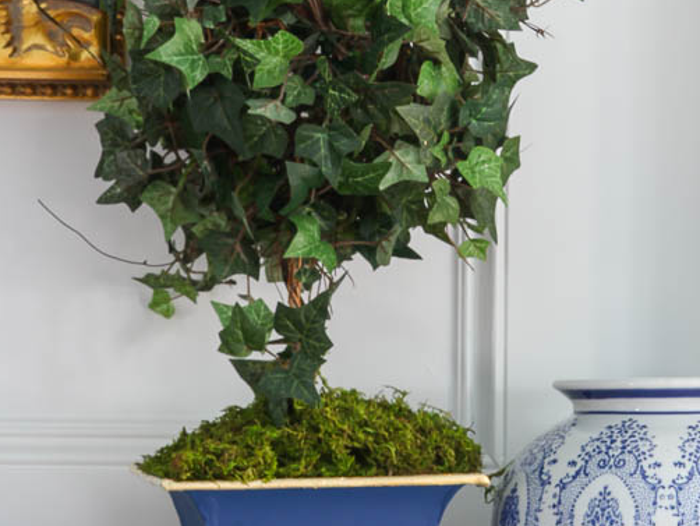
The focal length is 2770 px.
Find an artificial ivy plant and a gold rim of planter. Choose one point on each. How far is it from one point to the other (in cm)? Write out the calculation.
Artificial ivy plant: pixel (310, 73), depth ≈ 159.6 cm
Gold rim of planter: pixel (325, 482), depth ≈ 154.9 cm
Gap across the image ≈ 22.7 cm
Depth gap = 159.6 − 154.9 = 4.7 cm
Total distance = √(gap across the image² + depth gap²) = √(22.7² + 4.7²) = 23.2 cm
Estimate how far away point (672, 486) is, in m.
1.539
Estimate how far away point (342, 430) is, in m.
1.575
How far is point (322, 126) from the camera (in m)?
1.574
